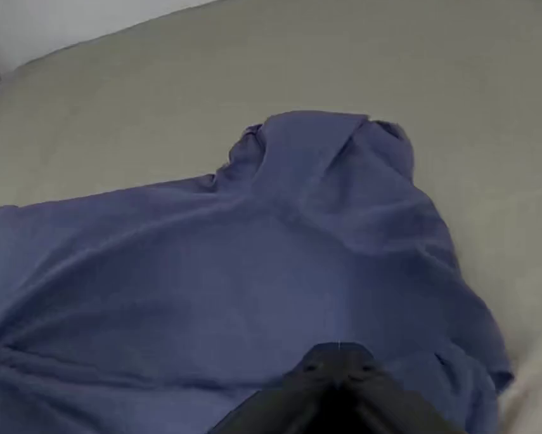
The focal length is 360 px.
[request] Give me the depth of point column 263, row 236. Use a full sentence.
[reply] The camera sees point column 263, row 236 at a depth of 27.8 centimetres.
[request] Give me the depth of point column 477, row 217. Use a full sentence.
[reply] The camera sees point column 477, row 217 at a depth of 25.9 centimetres.
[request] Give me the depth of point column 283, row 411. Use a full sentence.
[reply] The camera sees point column 283, row 411 at a depth of 7.3 centimetres.
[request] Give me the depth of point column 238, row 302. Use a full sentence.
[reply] The camera sees point column 238, row 302 at a depth of 26.2 centimetres.
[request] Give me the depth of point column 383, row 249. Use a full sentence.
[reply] The camera sees point column 383, row 249 at a depth of 23.4 centimetres.
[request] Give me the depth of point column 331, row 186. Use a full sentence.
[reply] The camera sees point column 331, row 186 at a depth of 27.5 centimetres.
